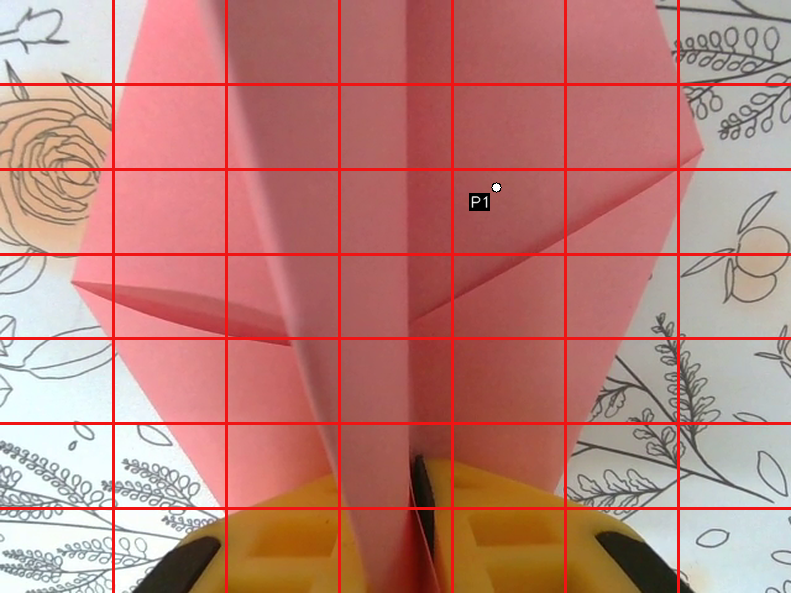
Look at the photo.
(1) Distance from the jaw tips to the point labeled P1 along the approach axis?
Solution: Looks like 0.8 cm.
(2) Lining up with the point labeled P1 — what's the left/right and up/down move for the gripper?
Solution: Go 1.4 cm to the right and 5.5 cm up.
